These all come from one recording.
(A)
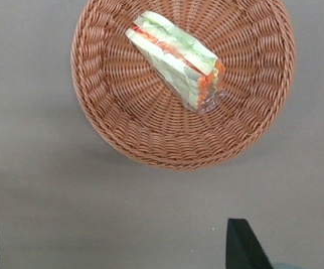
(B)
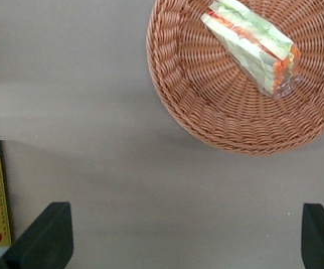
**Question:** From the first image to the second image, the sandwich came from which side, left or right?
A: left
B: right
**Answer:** A

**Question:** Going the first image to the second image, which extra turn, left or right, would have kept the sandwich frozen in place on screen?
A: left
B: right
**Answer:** B

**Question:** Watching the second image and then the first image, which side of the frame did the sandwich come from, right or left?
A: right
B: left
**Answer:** A

